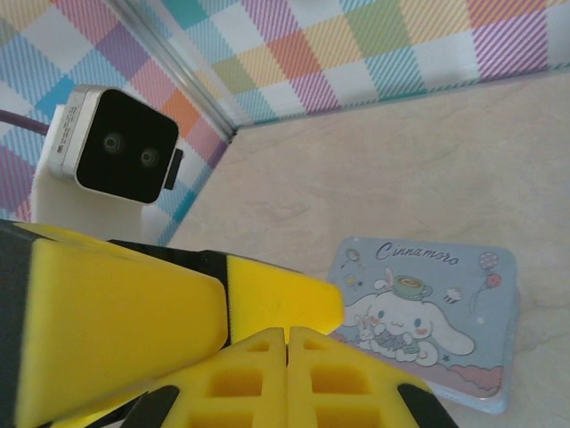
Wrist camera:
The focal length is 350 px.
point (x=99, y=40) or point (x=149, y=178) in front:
Point (x=149, y=178)
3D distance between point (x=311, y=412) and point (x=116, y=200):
14.0 cm
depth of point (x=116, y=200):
16.4 cm
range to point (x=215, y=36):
72.4 cm
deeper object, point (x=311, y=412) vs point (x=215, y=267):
Point (x=215, y=267)
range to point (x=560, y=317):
31.8 cm
